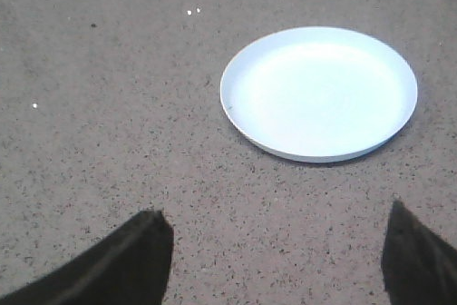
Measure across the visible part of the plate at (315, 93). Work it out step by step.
Physical size ≈ 17.9 cm
Edges: (220, 94), (416, 94)
Size in the image = 416 − 220 = 196 px
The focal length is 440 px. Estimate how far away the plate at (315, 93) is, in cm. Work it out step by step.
Distance = focal length × physical size / size in the image = 440 × 17.9 / 196 = 40.2 cm
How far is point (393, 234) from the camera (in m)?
0.11
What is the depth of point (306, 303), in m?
0.30
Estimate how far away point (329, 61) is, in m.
0.47
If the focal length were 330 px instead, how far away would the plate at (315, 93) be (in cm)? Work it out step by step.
Distance = focal length × physical size / size in the image = 330 × 17.9 / 196 = 30.1 cm
